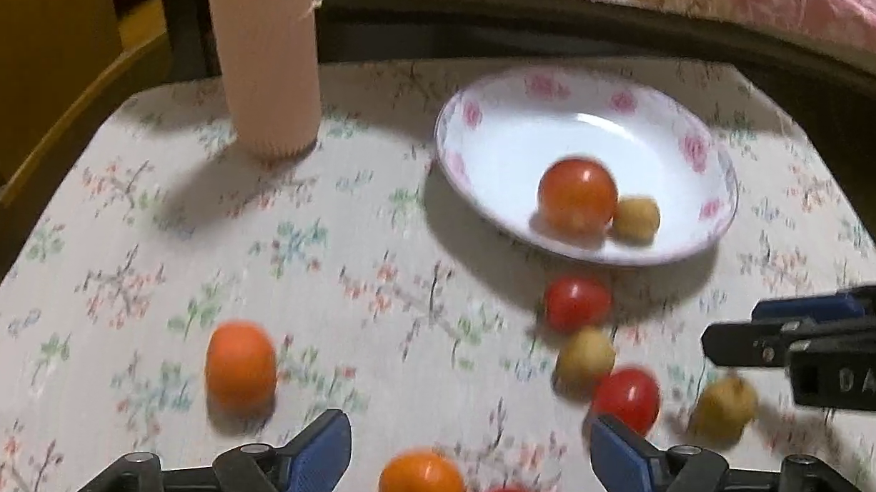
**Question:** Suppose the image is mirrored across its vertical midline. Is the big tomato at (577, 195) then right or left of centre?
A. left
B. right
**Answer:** A. left

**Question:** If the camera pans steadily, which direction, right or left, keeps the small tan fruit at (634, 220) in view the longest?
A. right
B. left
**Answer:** A. right

